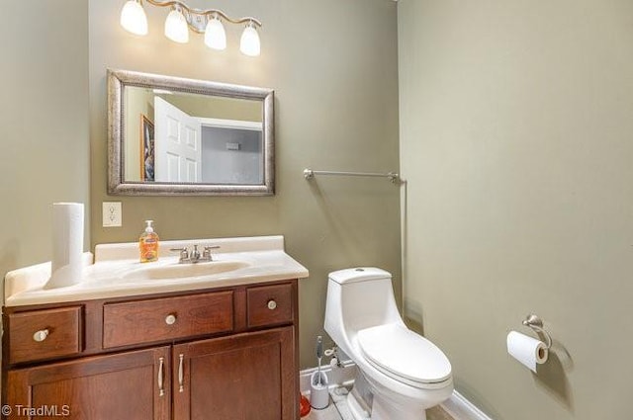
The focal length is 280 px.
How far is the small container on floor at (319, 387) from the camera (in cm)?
155.0
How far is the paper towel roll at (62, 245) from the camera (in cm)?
92.0
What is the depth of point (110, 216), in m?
1.358
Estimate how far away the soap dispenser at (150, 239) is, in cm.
133.1
